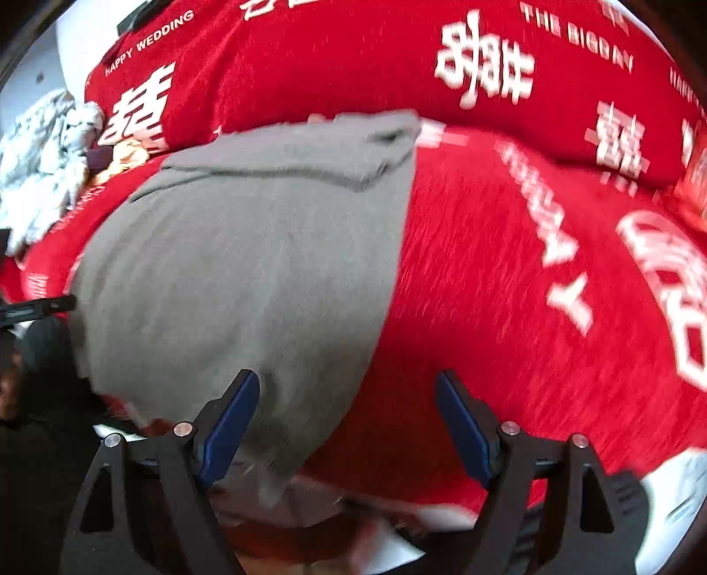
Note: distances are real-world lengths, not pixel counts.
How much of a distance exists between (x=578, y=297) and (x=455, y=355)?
0.318 ft

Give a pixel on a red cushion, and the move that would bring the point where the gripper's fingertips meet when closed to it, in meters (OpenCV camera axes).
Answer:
[354, 67], offset (0.013, -0.457, 0.224)

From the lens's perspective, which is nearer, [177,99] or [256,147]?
[256,147]

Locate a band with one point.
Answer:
(292, 159)

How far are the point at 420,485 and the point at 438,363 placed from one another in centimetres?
6.2

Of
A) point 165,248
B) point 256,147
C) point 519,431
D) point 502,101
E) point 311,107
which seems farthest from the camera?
point 311,107

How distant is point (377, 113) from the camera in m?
0.420

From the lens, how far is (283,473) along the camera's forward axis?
0.402 ft

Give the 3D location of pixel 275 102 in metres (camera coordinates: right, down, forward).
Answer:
(-0.145, -0.406, 0.434)

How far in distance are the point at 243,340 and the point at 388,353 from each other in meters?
0.078

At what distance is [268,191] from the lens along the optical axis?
0.207m

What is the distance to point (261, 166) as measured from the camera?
0.765ft

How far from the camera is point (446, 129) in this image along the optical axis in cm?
37.9

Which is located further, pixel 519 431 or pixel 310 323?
pixel 310 323

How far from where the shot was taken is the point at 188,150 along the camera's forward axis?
0.368m

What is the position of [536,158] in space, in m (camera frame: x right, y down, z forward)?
(0.305, -0.230, 0.313)

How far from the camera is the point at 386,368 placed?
0.130m

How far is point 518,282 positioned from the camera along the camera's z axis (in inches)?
5.46

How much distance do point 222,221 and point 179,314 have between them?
83 millimetres
